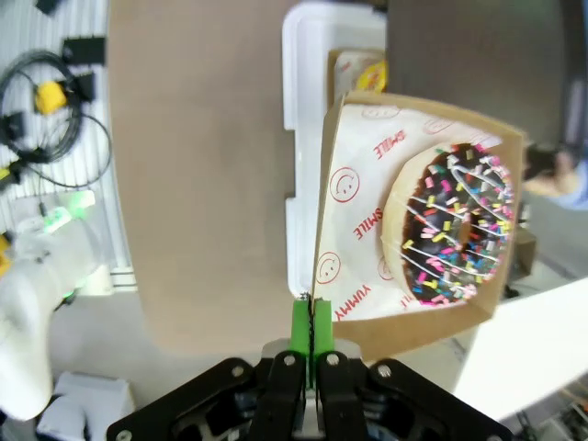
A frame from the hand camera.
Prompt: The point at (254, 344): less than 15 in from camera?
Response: No.

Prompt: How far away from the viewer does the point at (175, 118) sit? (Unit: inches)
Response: Around 17.2 in.

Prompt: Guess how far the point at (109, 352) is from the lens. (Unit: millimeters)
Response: Around 1645 mm.

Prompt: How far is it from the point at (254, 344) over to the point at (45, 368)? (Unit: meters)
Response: Around 0.386 m.

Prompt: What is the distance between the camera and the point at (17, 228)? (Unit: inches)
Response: Around 21.8 in.

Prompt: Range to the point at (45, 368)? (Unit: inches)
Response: Around 14.3 in.

